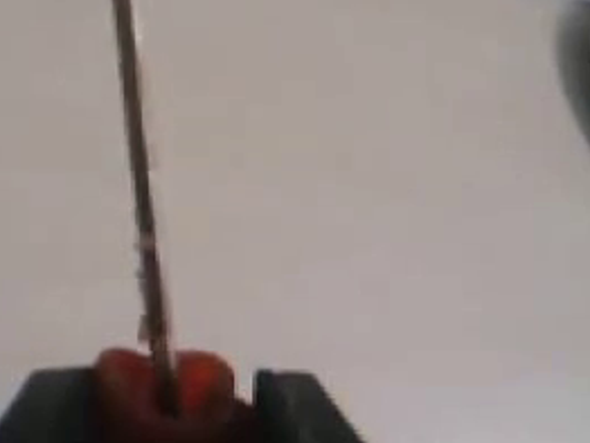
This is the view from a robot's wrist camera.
### Is point (494, 304) out past 72 cm from the camera? Return a boolean.
False

### So how far away from us is point (392, 158) in this picture in centimetres? No need to be exact.
About 55 cm.

### Point (311, 268) or point (584, 131): which one is farther away from the camera?
Point (584, 131) sits farther back.

